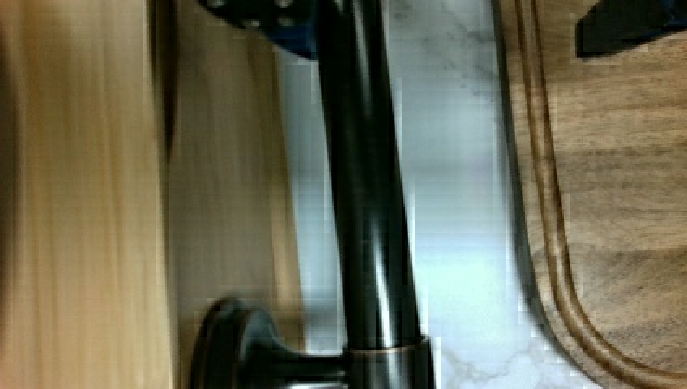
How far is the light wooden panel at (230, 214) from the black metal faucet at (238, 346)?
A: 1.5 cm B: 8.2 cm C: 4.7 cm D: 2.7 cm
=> C
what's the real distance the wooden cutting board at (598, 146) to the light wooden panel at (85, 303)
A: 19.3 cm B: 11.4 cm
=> A
